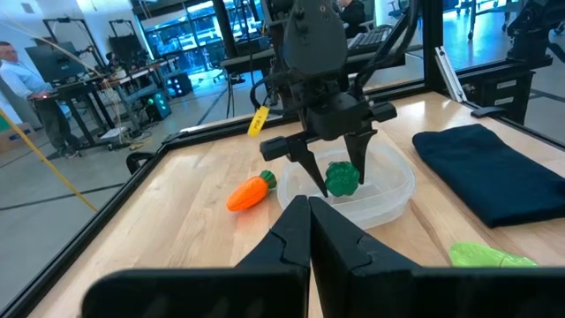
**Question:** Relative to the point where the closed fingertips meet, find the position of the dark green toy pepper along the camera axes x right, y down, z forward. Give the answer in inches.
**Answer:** 2.6, -0.1, 10.9

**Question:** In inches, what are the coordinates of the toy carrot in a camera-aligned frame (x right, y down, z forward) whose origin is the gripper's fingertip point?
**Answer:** -2.4, 1.1, 13.2

